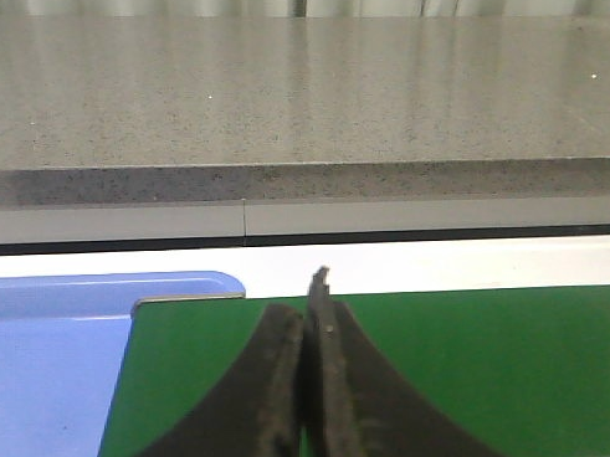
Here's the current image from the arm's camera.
What's the camera-distance offset of pixel x=429, y=248 beyond pixel x=108, y=337? Answer: My estimate is 126 millimetres.
Which one is more in the foreground, pixel x=266, y=255 or pixel x=32, y=327? Answer: Pixel x=32, y=327 is closer to the camera.
What is the direct line distance between pixel x=211, y=324 and pixel x=14, y=366? Answer: ~169 millimetres
Estimate the camera's range to pixel x=298, y=322. Answer: Somewhere near 100 millimetres.
Along the viewing direction, how far away is pixel x=211, y=324? Answer: Maybe 410 millimetres.
Pixel x=14, y=366 — depth? Answer: Looks like 465 millimetres.
distance pixel x=298, y=322 and pixel x=108, y=337 Answer: Looks like 430 millimetres.
need distance pixel x=266, y=255 to pixel x=429, y=248 Answer: Close to 165 millimetres.
